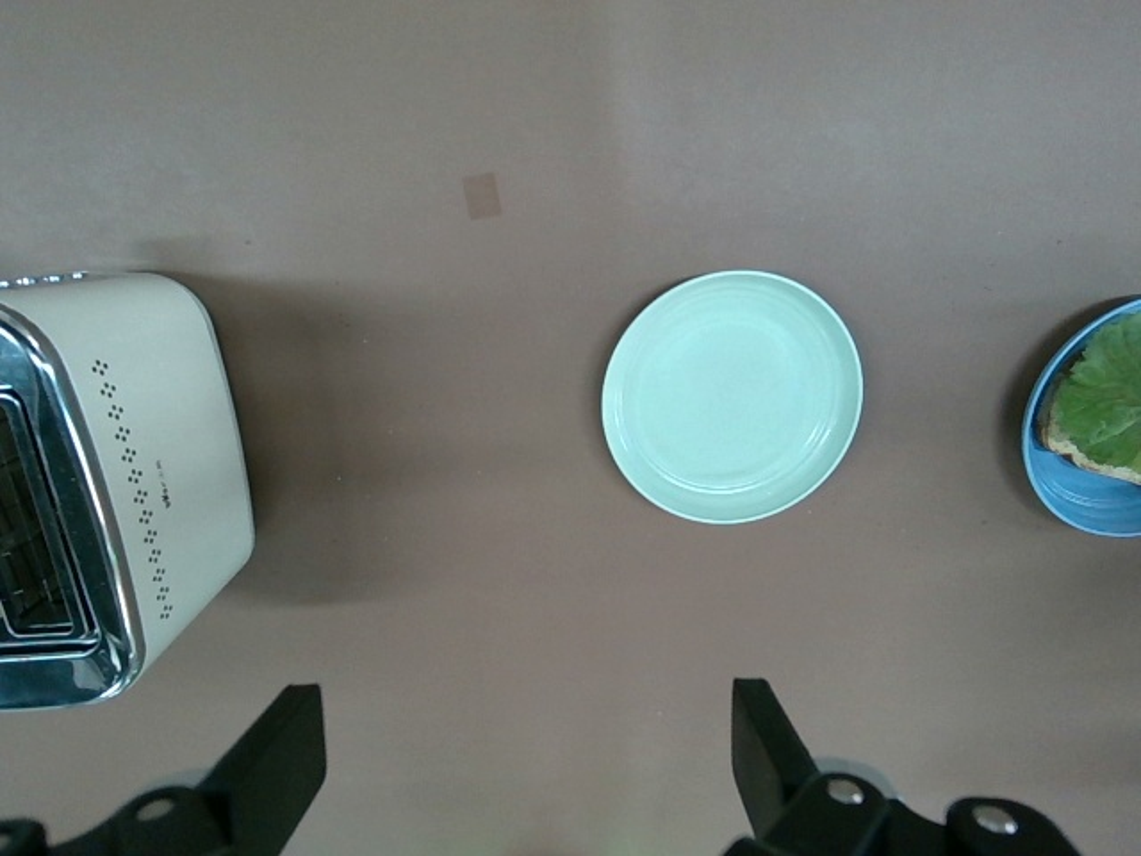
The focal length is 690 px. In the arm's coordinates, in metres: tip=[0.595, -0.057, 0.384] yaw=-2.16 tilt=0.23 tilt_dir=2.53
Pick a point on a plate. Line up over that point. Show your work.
Plate: pixel (735, 382)
Going straight down, the gripper lands at: (563, 358)
Offset right in the picture ~ 0.133 m
Offset up in the picture ~ -0.021 m
Picture right, in the arm's axes = (cos(yaw), sin(yaw)) = (cos(-2.16), sin(-2.16)) = (-0.556, -0.831)
Picture up, in the arm's axes = (-sin(yaw), cos(yaw)) = (0.831, -0.556)
Move = offset right * picture right + offset up * picture up = 0.133 * (-0.556, -0.831) + (-0.021) * (0.831, -0.556) = (-0.091, -0.099) m
Goal = tip + move = (0.595, -0.057) + (-0.091, -0.099) = (0.504, -0.156) m
Distance to move = sqrt((-0.091)**2 + (-0.099)**2) = 0.134 m
Lined up before the move (within 0.02 m)? 0.134 >= 0.02, so no
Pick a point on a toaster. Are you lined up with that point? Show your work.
Toaster: pixel (125, 489)
Going straight down, the gripper lands at: (563, 358)
Offset right in the picture ~ -0.253 m
Offset up in the picture ~ -0.038 m
Picture right, in the arm's axes = (cos(yaw), sin(yaw)) = (cos(-2.16), sin(-2.16)) = (-0.556, -0.831)
Picture up, in the arm's axes = (-sin(yaw), cos(yaw)) = (0.831, -0.556)
Move = offset right * picture right + offset up * picture up = -0.253 * (-0.556, -0.831) + (-0.038) * (0.831, -0.556) = (0.109, 0.231) m
Goal = tip + move = (0.595, -0.057) + (0.109, 0.231) = (0.704, 0.174) m
Distance to move = sqrt(0.109**2 + 0.231**2) = 0.255 m
Lined up (within 0.02 m)? 0.255 >= 0.02, so no
